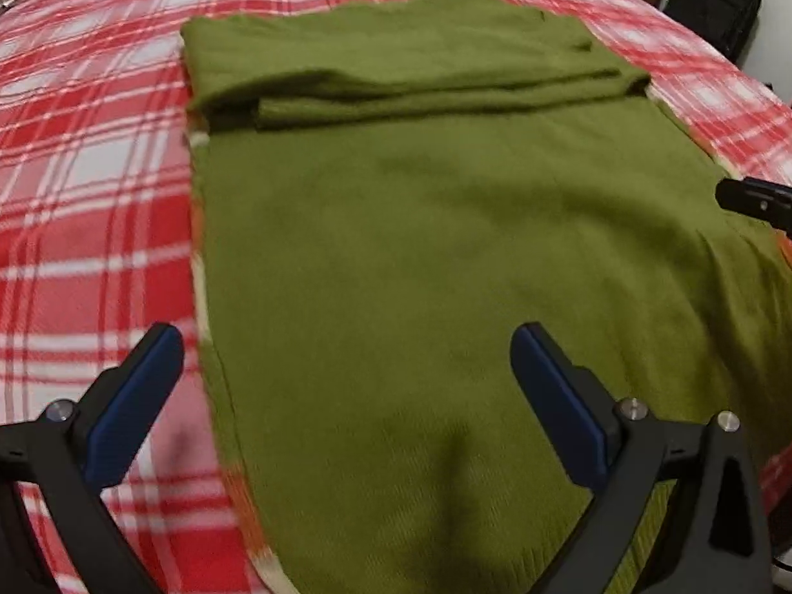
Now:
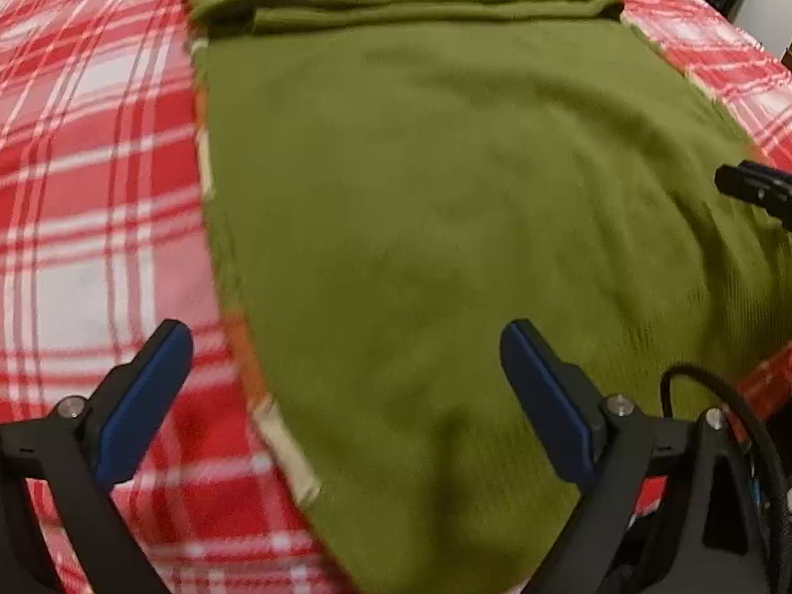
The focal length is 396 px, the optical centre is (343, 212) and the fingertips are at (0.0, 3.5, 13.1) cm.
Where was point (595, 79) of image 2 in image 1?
[626, 180]
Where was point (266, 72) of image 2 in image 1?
[270, 179]
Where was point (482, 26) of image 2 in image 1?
[506, 117]
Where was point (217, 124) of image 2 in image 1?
[215, 249]
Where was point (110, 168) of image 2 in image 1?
[101, 283]
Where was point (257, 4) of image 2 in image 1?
[262, 94]
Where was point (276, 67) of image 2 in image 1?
[280, 172]
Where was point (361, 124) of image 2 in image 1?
[371, 253]
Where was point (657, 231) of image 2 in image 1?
[681, 352]
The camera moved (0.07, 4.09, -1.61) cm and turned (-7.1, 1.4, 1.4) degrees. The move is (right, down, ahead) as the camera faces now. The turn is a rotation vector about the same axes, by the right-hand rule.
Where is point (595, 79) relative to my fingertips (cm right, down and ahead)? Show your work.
Match in image 1: (626, 180)
Lens distortion: too large to triangulate
Depth by eye ~ 21.4 cm
Right of the camera ~ 16.8 cm
Down from the camera ~ -8.9 cm
From the fingertips = (right, down, depth) - fingertips = (16.8, -8.9, 21.4) - (0.0, 3.5, 13.1) = (16.8, -12.4, 8.3) cm
Between the fingers? no
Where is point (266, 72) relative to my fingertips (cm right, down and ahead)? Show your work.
Match in image 1: (270, 179)
Lens distortion: too large to triangulate
Depth by eye ~ 21.2 cm
Right of the camera ~ -4.4 cm
Down from the camera ~ -7.9 cm
From the fingertips = (right, down, depth) - fingertips = (-4.4, -7.9, 21.2) - (0.0, 3.5, 13.1) = (-4.4, -11.4, 8.1) cm
Between the fingers? no
